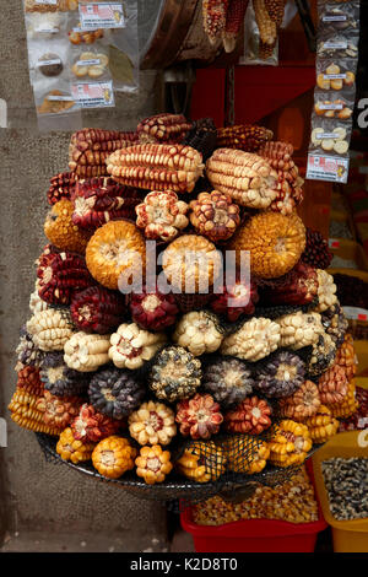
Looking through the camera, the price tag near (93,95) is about 140 cm away.
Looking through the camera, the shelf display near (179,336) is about 108 cm away.
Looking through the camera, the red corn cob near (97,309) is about 107 cm away.
